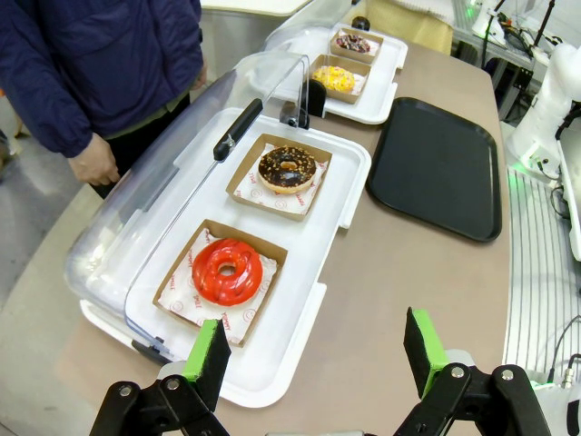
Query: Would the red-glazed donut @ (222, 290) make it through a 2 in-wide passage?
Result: no
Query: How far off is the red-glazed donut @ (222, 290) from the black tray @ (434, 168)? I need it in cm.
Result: 45
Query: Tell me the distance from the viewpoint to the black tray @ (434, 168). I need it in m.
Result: 0.59
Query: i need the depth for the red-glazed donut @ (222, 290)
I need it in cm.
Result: 39
